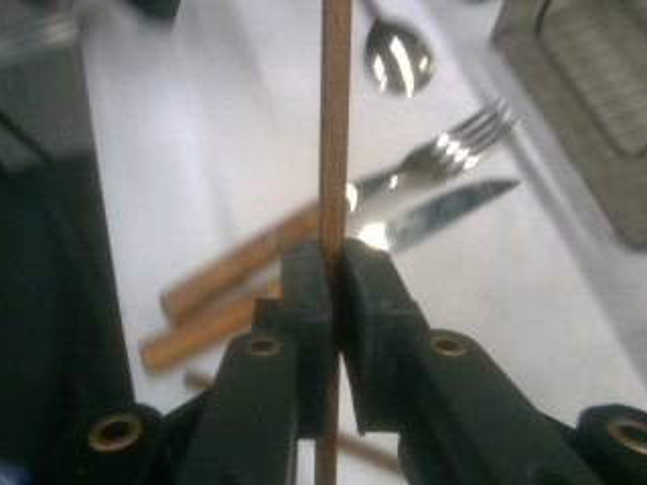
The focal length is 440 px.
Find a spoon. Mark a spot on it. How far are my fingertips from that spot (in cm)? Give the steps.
Where the fingertips would meet: at (326, 269), depth ≈ 11.2 cm
Spoon: at (398, 55), depth ≈ 26.2 cm
Forward = object depth − fingertip depth = 26.2 − 11.2 = 15.0 cm
Right of the fingertips ≈ 5.5 cm
Down from the fingertips ≈ -11.9 cm
Total distance = √(forward² + right² + down²) = √(15.0² + 5.5² + (-11.9)²) = 19.9 cm
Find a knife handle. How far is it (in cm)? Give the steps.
Position in the image: (218, 321)
Edge pixels: (205, 312), (220, 340)
Apparent size = √((220 − 205)² + (340 − 312)²) = 32 px
Physical size ≈ 1.5 cm
Distance = focal length × physical size ÷ apparent size = 440 × 1.5 ÷ 32 = 20.6 cm
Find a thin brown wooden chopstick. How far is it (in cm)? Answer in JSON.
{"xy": [380, 459], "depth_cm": 18.5}
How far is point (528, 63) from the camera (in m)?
0.233
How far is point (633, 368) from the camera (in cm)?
19.0
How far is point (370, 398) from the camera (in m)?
0.075
